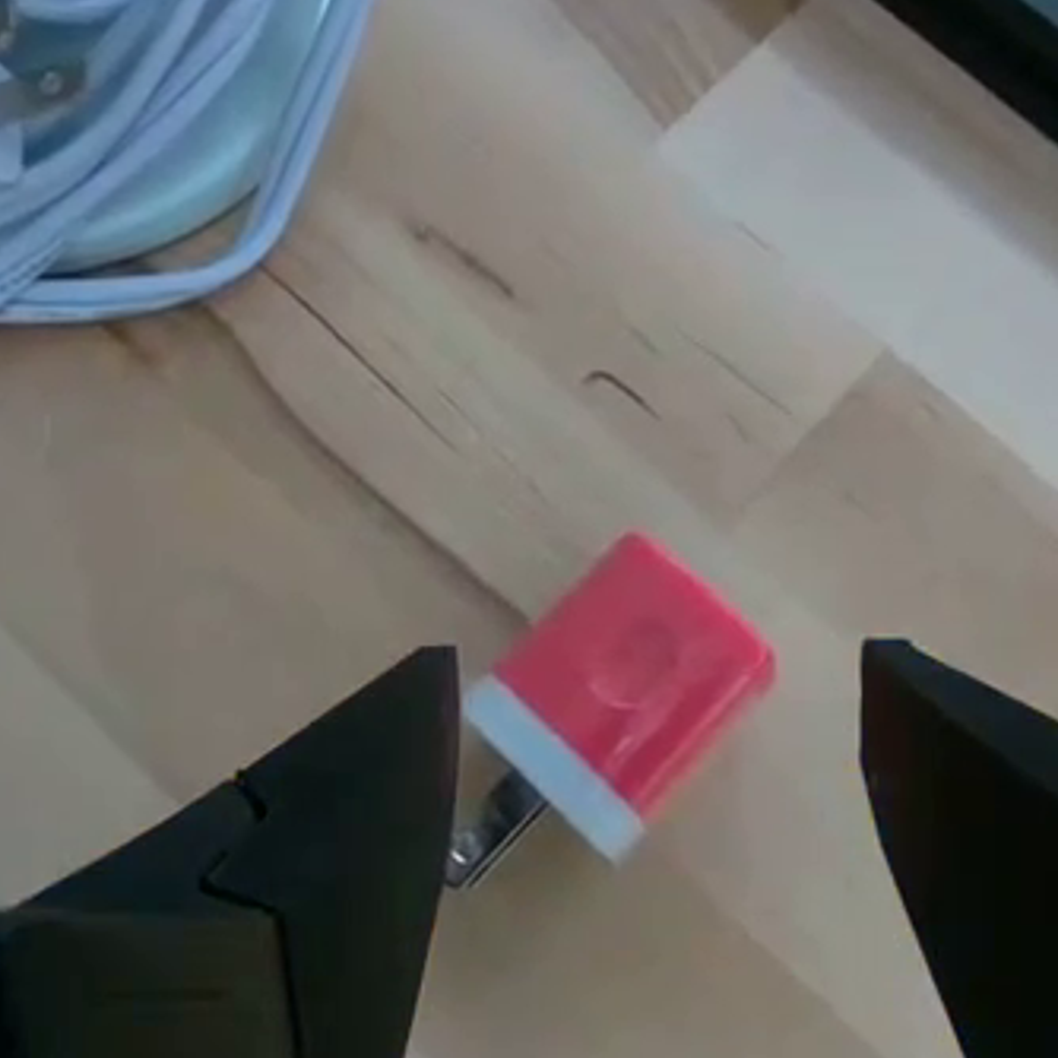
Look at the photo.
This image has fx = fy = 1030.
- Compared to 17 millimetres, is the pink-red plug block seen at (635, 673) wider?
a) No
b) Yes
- b
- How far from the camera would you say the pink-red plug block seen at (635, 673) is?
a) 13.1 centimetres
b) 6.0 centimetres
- a
